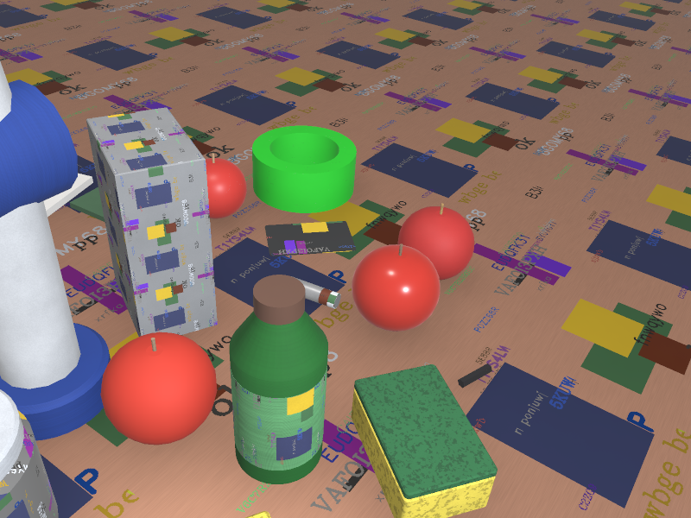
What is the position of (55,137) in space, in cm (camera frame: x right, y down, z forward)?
(-16.3, -6.8, 37.5)

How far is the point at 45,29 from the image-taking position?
112.8 cm

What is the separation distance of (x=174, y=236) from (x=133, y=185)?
0.178 feet

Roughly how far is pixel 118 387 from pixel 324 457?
0.146 meters

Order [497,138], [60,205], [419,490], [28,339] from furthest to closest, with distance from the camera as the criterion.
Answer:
[497,138] → [60,205] → [28,339] → [419,490]

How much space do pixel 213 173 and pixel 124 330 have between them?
0.611 ft

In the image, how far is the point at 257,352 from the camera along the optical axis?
1.262ft

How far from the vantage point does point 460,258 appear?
1.960 ft

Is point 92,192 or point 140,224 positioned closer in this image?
point 140,224

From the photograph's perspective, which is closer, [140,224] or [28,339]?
[28,339]

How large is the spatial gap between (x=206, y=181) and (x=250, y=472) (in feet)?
0.672

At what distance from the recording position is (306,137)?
2.506ft

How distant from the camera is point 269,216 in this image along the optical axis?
2.309ft

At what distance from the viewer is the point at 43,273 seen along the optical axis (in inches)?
16.22

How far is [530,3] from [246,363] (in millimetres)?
1306

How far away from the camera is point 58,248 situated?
2.089ft

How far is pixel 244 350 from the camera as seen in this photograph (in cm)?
39.0

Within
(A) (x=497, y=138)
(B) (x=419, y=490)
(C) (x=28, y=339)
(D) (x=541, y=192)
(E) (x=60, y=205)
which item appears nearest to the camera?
(B) (x=419, y=490)

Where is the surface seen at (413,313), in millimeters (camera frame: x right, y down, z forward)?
(54, 44, 534)

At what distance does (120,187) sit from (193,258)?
0.085 m

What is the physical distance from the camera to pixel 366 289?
536 millimetres

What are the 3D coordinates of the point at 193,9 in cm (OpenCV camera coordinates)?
(-29.0, -47.3, 126.6)

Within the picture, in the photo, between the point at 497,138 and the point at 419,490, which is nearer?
the point at 419,490
